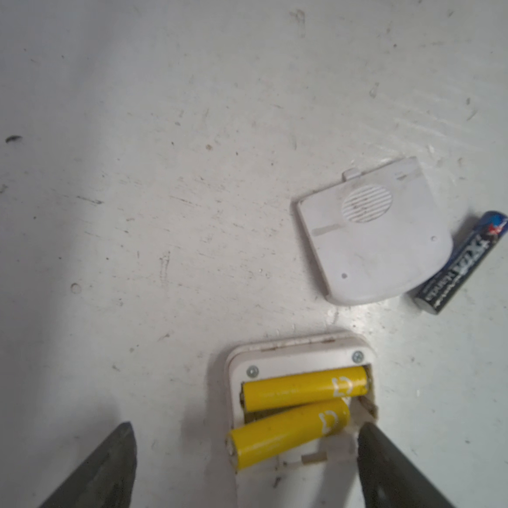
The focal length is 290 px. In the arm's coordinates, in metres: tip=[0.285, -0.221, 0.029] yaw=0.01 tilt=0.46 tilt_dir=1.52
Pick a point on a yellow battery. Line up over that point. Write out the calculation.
Yellow battery: at (257, 441)
Where the gripper would land: (237, 437)
Gap right in the image ≈ 0.006 m
Gap up in the image ≈ 0.001 m
Image right, in the arm's axes = (cos(yaw), sin(yaw)) = (cos(0.01), sin(0.01)) = (1.000, 0.010)
Image up, in the arm's axes = (-sin(yaw), cos(yaw)) = (-0.010, 1.000)
Move = gap right · image right + gap up · image up = 0.006 · (1.000, 0.010) + 0.001 · (-0.010, 1.000) = (0.006, 0.001) m
New position = tip + move = (0.285, -0.221) + (0.006, 0.001) = (0.291, -0.220) m
Distance to move = √(0.006² + 0.001²) = 0.006 m
Lined up before the move (within 0.02 m)? 0.006 < 0.02, so yes
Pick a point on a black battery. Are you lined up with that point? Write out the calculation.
Black battery: at (438, 290)
Where the gripper would land: (237, 437)
Gap right in the image ≈ 0.073 m
Gap up in the image ≈ 0.043 m
Image right, in the arm's axes = (cos(yaw), sin(yaw)) = (cos(0.01), sin(0.01)) = (1.000, 0.010)
Image up, in the arm's axes = (-sin(yaw), cos(yaw)) = (-0.010, 1.000)
Move = gap right · image right + gap up · image up = 0.073 · (1.000, 0.010) + 0.043 · (-0.010, 1.000) = (0.073, 0.044) m
New position = tip + move = (0.285, -0.221) + (0.073, 0.044) = (0.358, -0.177) m
Distance to move = √(0.073² + 0.044²) = 0.085 m
Lined up (within 0.02 m)? 0.085 ≥ 0.02, so no
